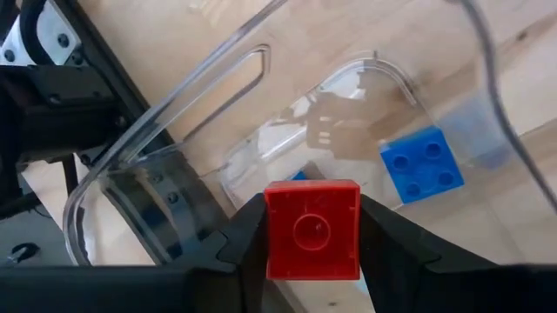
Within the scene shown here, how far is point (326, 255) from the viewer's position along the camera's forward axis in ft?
0.303

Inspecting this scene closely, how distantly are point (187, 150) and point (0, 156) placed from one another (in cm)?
10.6

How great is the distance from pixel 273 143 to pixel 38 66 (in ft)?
0.470

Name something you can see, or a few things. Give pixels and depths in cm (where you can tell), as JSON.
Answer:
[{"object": "small red cube block", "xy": [312, 229], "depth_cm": 9.2}, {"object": "blue block", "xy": [422, 163], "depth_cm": 14.5}, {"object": "clear bin", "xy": [175, 175]}]

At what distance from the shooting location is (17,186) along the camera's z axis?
0.513 feet

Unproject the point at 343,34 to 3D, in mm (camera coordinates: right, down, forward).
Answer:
(37, -73, 164)

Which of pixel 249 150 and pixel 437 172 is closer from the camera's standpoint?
pixel 437 172

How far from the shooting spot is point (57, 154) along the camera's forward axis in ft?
0.612

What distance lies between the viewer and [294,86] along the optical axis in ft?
0.595

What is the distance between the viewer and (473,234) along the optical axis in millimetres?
166

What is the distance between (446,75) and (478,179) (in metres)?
0.062

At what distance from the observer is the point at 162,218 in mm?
220

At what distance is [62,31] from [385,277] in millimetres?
251

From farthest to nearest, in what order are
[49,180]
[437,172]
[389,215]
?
[49,180] > [437,172] > [389,215]

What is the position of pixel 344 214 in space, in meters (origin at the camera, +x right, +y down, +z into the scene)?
(0.020, 0.018, 0.090)

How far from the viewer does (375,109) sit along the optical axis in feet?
0.551

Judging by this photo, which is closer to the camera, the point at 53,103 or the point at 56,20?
the point at 53,103

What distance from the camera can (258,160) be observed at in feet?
0.665
